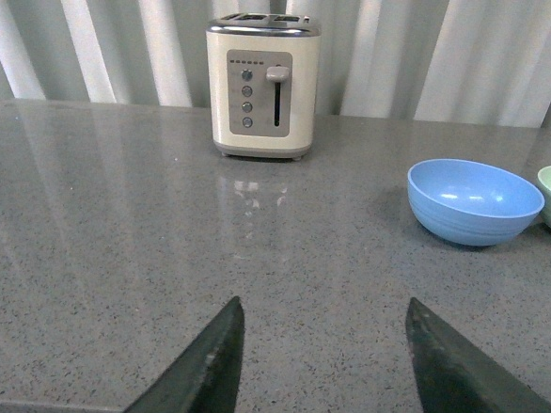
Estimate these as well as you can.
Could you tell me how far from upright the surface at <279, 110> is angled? around 3°
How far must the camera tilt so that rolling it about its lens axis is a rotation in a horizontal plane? around 61°
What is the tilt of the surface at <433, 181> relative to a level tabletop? around 62°
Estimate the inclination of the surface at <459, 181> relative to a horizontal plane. around 63°
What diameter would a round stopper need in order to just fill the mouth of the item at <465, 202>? around 12.6 cm
